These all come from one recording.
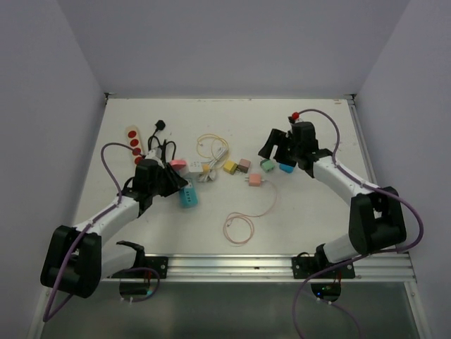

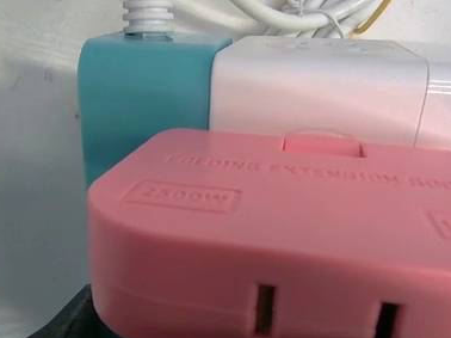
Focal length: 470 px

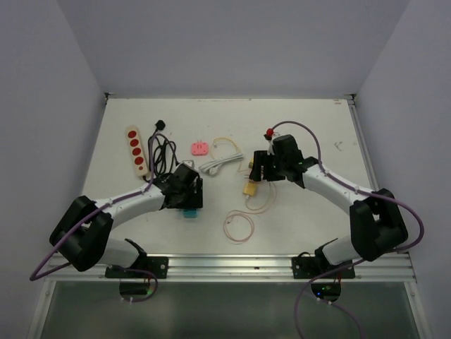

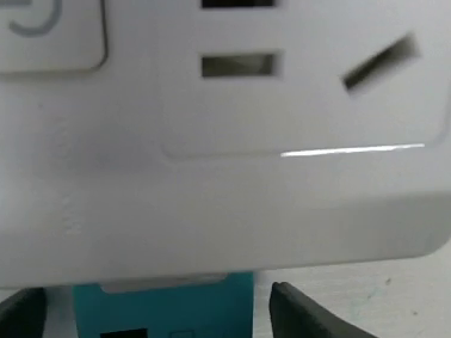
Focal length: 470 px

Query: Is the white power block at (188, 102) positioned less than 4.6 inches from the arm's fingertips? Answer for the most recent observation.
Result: yep
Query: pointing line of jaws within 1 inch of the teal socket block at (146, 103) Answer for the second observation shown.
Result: nope
